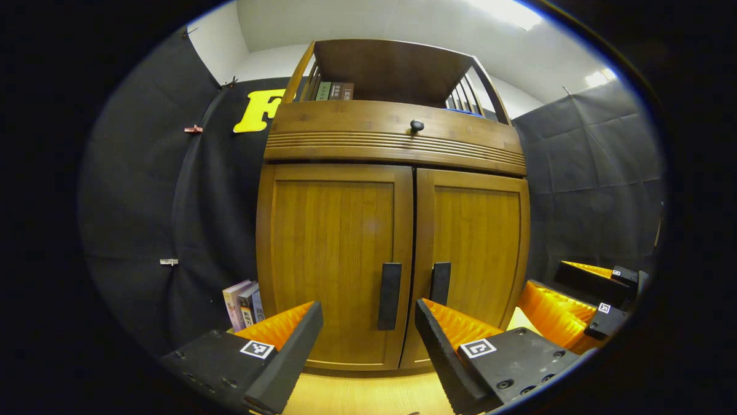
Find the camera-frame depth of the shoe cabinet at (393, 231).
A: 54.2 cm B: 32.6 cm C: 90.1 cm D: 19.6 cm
B
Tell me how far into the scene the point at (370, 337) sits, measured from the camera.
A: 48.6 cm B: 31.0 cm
B
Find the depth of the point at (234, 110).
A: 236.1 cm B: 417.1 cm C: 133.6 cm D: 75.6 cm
D
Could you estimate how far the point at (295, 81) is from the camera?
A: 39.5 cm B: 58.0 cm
A
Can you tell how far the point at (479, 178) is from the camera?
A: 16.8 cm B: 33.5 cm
B
